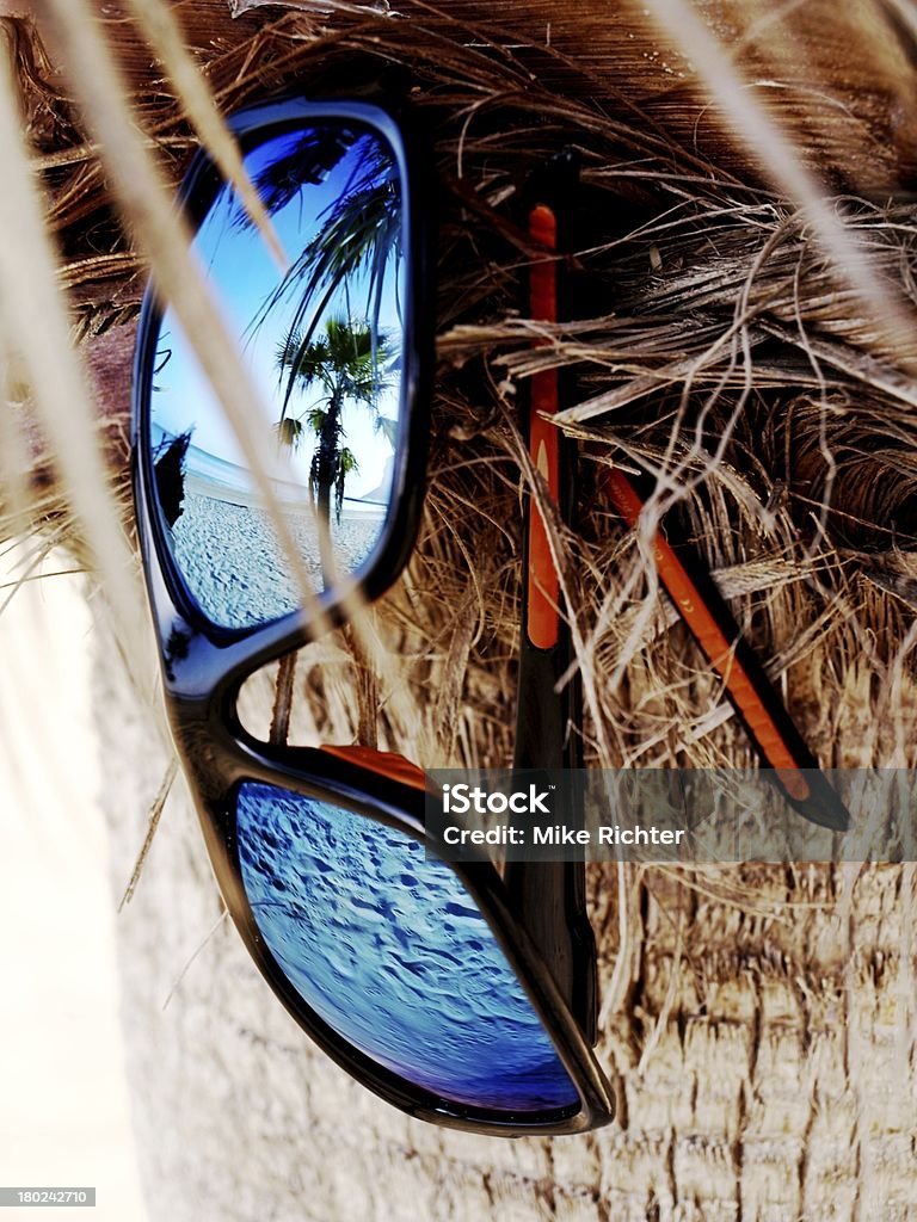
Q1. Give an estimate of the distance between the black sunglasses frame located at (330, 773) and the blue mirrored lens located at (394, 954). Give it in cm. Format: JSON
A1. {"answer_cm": 3}

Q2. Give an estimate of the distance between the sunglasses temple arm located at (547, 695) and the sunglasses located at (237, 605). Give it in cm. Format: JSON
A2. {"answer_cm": 4}

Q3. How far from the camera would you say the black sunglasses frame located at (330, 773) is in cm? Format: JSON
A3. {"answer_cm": 16}

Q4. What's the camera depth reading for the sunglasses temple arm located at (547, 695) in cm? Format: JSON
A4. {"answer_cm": 17}

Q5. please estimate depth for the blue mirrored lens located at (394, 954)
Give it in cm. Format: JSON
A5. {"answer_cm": 18}

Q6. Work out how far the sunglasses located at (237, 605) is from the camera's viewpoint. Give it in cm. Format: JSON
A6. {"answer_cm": 17}

